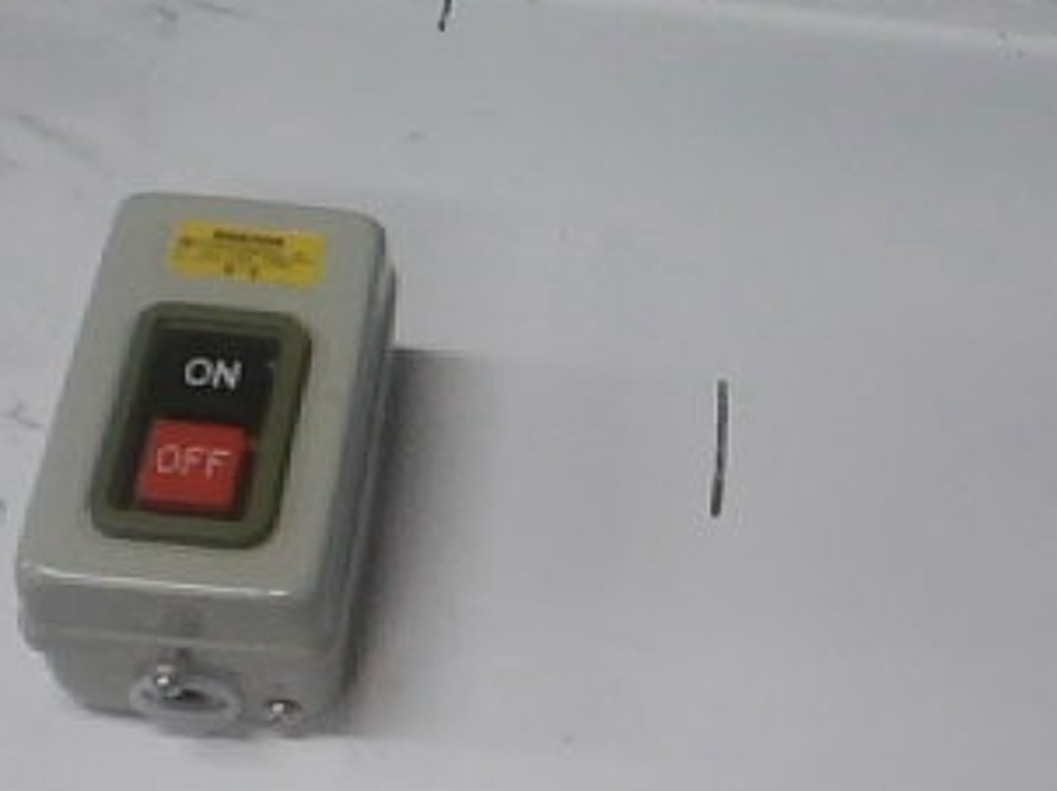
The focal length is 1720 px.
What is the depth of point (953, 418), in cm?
40.0
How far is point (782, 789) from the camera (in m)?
0.34
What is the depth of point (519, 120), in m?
0.44
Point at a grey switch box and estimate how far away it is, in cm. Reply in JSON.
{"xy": [190, 561], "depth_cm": 30.7}
